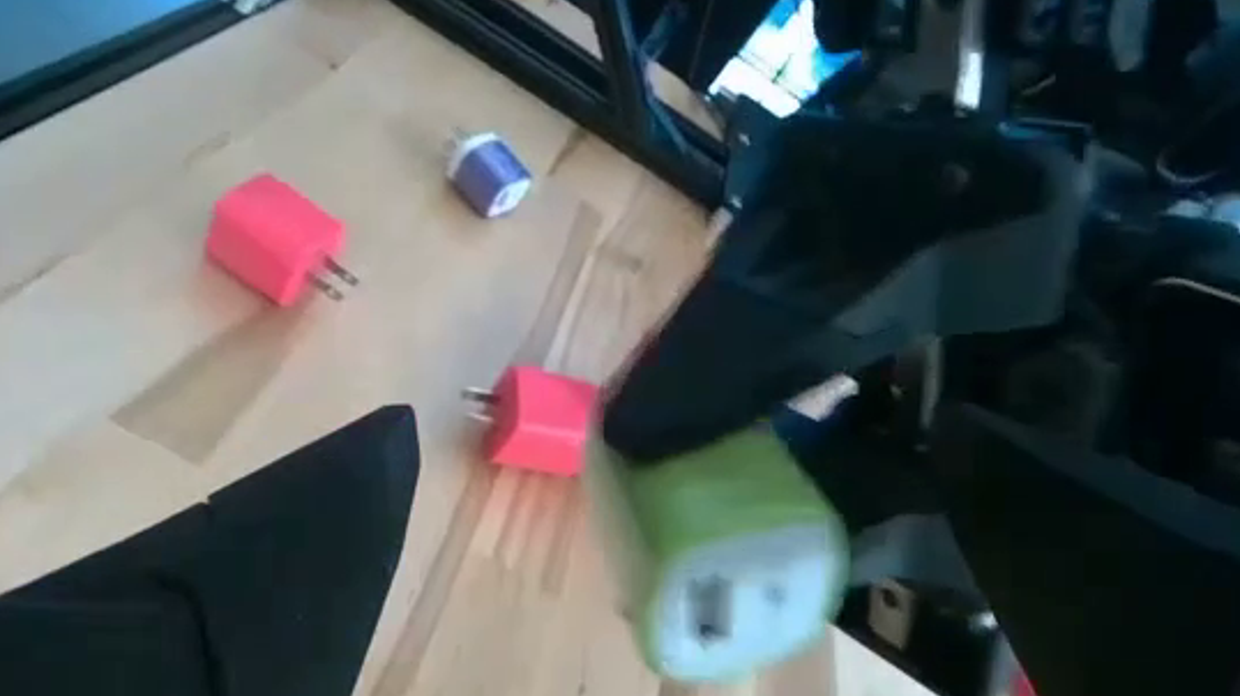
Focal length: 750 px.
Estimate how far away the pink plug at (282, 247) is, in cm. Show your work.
Actual size ≈ 4.0 cm
Edge pixels: (254, 289), (313, 204)
Size in pixels = √((313 − 254)² + (289 − 204)²) = 103 px
Depth = focal length × actual size ÷ size in pixels = 750 × 4.0 ÷ 103 = 29.1 cm
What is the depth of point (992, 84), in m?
0.135
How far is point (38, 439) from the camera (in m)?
0.223
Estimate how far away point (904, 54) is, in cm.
14.9
